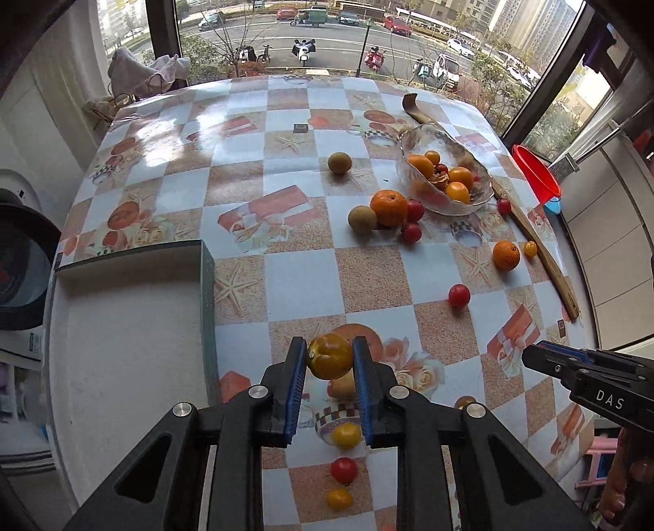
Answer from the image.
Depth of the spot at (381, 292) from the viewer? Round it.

Approximately 23 centimetres.

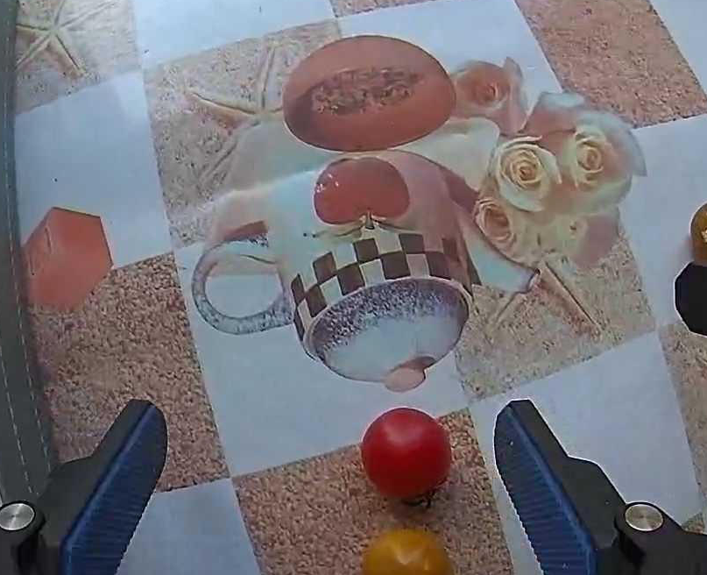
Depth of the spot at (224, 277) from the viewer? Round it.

Approximately 14 centimetres.

